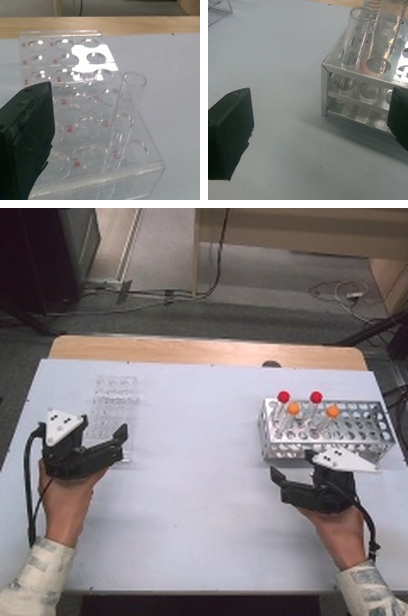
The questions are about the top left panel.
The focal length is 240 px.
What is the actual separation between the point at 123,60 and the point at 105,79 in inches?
5.74

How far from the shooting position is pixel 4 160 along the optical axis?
67 millimetres

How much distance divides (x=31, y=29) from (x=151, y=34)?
7.73 inches

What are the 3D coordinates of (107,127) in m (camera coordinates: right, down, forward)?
(0.005, 0.018, 0.162)

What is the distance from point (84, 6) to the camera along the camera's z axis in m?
1.917

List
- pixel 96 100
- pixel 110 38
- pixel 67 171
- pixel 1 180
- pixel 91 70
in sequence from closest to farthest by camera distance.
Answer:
pixel 1 180 < pixel 67 171 < pixel 96 100 < pixel 91 70 < pixel 110 38

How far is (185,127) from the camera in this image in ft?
0.856

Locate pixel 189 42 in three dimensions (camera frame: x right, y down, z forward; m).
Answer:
(0.148, -0.096, 0.391)

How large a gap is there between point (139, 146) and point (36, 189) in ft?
0.214

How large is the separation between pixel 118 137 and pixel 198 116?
156 millimetres

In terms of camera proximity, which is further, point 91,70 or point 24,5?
point 24,5

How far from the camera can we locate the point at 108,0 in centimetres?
205.5

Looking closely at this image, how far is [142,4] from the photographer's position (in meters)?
2.087

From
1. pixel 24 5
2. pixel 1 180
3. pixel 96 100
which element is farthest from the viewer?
pixel 24 5

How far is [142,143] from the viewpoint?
156 millimetres

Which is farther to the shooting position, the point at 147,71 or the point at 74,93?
the point at 147,71

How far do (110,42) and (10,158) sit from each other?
318 mm

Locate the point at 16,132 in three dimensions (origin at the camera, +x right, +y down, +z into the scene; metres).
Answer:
(-0.023, 0.009, 0.070)

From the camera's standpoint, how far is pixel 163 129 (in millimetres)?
255

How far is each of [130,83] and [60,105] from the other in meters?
0.055

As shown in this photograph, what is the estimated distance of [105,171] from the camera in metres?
0.138

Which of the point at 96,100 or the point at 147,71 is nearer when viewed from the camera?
the point at 96,100

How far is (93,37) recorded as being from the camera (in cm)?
23.6
